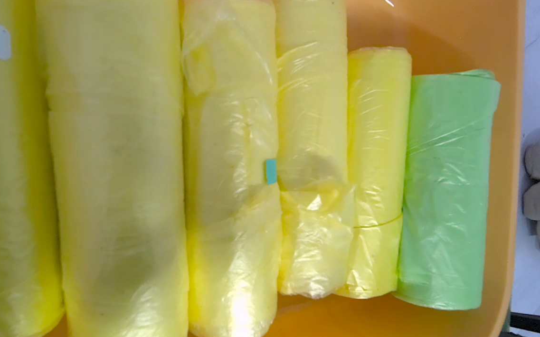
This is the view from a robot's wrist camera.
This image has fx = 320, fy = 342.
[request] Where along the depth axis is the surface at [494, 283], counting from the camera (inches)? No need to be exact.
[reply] 9in
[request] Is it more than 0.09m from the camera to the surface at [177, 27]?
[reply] yes
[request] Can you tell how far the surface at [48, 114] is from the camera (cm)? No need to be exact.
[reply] 10cm
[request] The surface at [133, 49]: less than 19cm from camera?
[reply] yes
